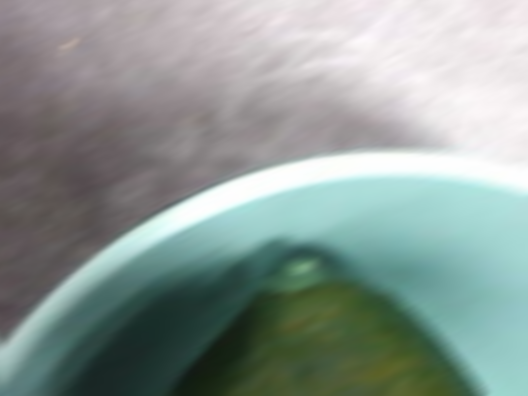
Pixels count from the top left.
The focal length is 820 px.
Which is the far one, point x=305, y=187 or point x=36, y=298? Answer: point x=36, y=298
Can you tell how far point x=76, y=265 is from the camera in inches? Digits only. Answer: 6.1
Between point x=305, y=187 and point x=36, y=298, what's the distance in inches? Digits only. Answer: 2.7
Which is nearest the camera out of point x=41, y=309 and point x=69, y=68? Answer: point x=41, y=309
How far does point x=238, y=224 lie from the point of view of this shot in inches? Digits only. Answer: 4.3
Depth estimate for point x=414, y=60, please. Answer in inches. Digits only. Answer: 6.6
